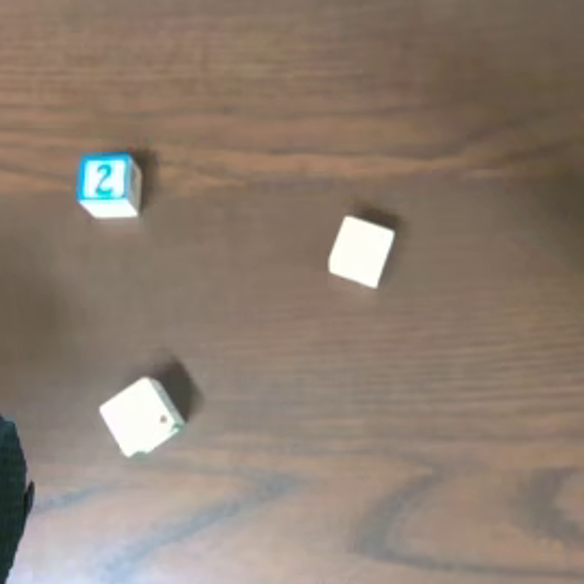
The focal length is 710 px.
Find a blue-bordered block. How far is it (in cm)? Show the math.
Location: (109, 172)
Endpoints: (108, 155), (108, 218)
Apparent size = 218 − 155 = 63 px
Physical size ≈ 3.9 cm
Distance = focal length × physical size ÷ apparent size = 710 × 3.9 ÷ 63 = 44.0 cm
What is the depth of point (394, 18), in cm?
50.0
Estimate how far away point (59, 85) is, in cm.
47.7
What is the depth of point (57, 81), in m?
0.477
